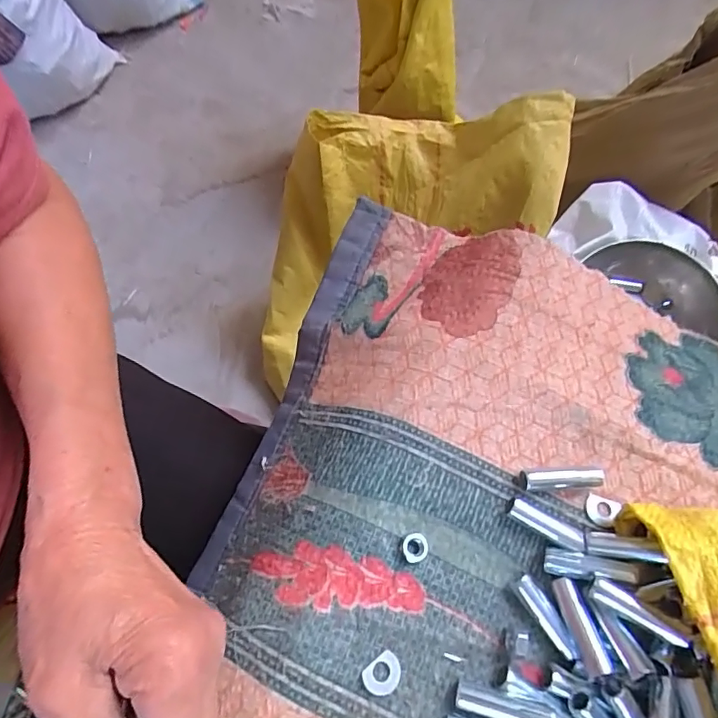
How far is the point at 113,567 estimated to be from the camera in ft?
0.676

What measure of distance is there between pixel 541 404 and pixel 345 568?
0.452 feet

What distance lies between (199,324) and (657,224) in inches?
25.44

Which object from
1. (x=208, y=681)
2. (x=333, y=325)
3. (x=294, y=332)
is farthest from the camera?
(x=294, y=332)

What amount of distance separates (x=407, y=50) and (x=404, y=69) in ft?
0.129

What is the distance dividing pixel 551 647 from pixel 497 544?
5.2 centimetres

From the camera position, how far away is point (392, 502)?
26.4 cm

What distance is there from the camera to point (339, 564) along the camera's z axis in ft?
0.824

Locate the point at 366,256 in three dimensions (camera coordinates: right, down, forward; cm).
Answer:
(0.5, -7.0, 35.0)

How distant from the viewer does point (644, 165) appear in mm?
625

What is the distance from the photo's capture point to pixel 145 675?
181 millimetres

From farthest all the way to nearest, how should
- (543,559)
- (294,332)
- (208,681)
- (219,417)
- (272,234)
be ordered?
(272,234) → (294,332) → (219,417) → (543,559) → (208,681)

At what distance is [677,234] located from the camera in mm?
571

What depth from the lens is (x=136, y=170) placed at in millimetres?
843

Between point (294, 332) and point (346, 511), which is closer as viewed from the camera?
point (346, 511)

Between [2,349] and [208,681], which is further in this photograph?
[2,349]

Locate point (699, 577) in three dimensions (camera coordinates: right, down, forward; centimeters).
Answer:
(14.3, 9.2, 21.4)

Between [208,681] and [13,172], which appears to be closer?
[208,681]

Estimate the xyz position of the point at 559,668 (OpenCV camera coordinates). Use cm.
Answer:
(9.4, 14.6, 23.9)

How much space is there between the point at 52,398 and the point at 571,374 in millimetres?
273

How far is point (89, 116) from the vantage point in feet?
2.723

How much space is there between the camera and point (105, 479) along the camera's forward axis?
0.235 metres

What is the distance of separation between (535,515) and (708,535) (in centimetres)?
7.4
